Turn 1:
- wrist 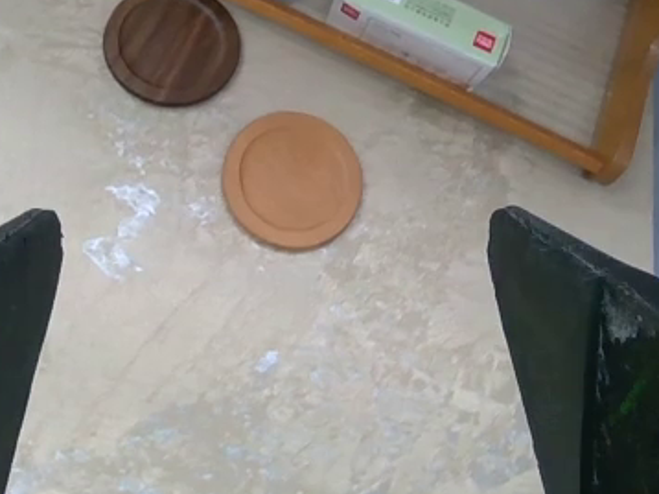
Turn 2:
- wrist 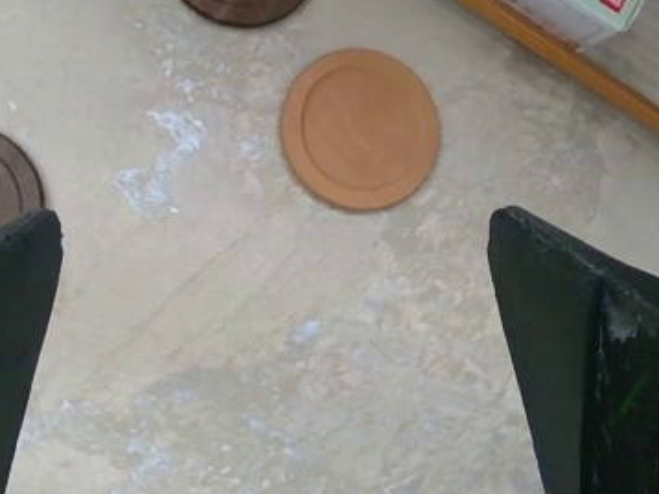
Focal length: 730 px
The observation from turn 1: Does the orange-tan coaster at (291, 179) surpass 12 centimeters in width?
no
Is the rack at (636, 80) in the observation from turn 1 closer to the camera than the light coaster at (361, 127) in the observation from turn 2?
no
